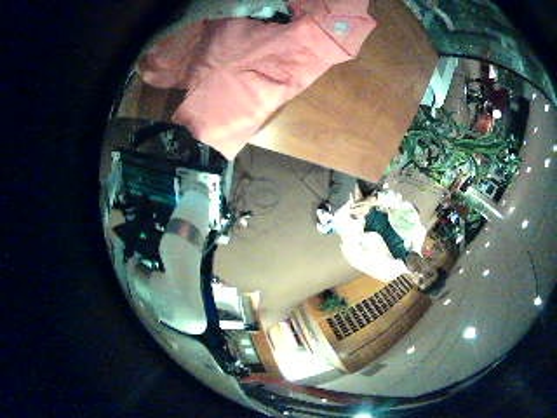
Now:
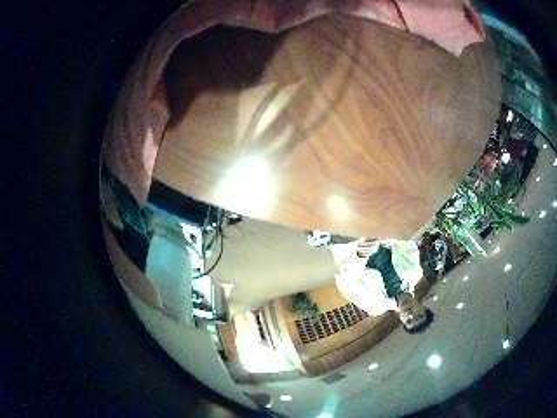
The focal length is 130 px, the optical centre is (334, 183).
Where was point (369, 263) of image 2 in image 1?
[368, 227]
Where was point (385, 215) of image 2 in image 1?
[319, 142]
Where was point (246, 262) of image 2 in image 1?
[266, 264]
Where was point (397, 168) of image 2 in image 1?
[305, 109]
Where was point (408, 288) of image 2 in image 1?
[412, 247]
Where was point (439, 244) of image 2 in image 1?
[454, 216]
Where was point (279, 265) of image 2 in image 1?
[298, 263]
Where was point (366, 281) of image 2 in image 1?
[369, 245]
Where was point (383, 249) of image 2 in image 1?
[379, 213]
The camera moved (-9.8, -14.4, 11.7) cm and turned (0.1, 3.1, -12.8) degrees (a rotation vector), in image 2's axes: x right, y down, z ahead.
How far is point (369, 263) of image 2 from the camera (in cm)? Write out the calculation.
In image 1: (368, 227)
Lens distortion: too large to triangulate
Estimated depth ~ 66.6 cm
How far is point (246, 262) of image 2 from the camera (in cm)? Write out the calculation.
In image 1: (266, 264)
Lens distortion: too large to triangulate
Estimated depth ~ 139.5 cm
